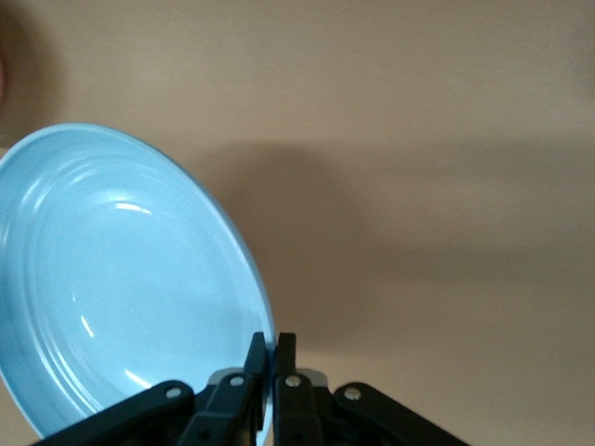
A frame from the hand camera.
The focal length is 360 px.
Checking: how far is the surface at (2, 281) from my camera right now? Around 17.3 cm
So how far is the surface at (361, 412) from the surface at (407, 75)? Around 25.5 cm
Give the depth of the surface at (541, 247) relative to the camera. Around 30.7 cm
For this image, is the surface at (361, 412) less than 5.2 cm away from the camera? No
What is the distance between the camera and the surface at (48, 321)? Around 18.0 cm
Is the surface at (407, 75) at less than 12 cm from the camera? No
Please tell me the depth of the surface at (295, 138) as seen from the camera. Around 30.3 cm
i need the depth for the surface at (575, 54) Around 26.2 cm
